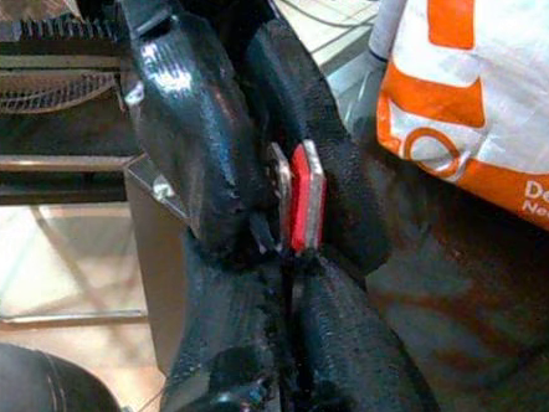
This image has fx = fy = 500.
[INFO] depth at point (302,384): 0.063 m
[INFO] sensor-to-point (306,228) distance: 0.075 m
[INFO] point (306,228) ↔ point (247,122) distance: 0.020 m
